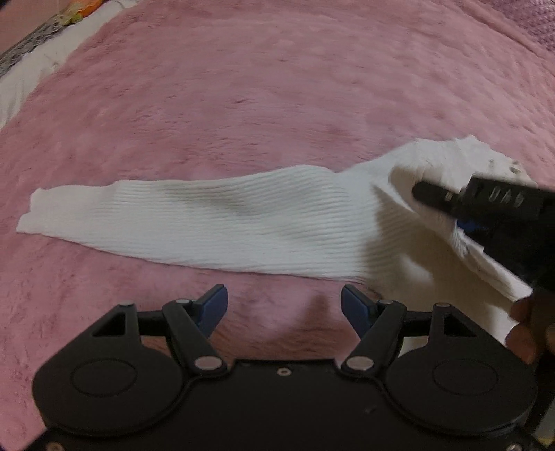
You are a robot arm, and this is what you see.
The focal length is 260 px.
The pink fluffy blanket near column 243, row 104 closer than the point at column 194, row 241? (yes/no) No
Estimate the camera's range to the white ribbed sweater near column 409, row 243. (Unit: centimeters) 22.8
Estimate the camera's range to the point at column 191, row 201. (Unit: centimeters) 25.5
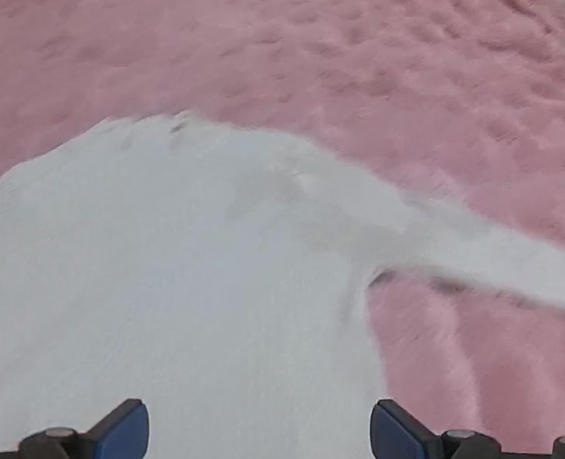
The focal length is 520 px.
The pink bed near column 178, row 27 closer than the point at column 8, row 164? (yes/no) No
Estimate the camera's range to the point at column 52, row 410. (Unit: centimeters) 34.1
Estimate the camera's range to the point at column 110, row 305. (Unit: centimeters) 41.0
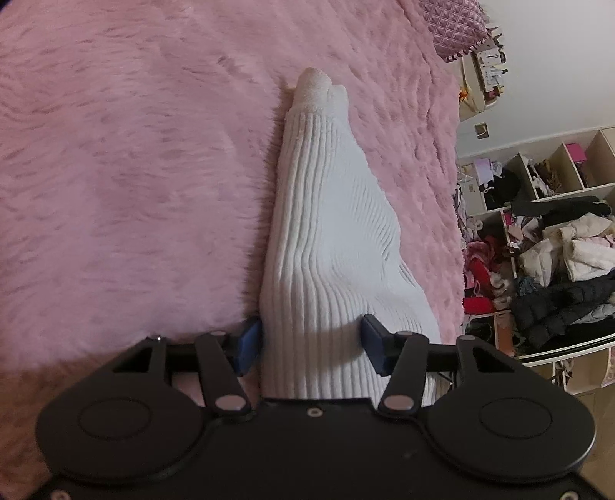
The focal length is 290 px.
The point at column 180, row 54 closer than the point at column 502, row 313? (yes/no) Yes
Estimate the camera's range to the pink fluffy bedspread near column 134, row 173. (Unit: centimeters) 8.4
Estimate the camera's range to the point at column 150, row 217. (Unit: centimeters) 8.9
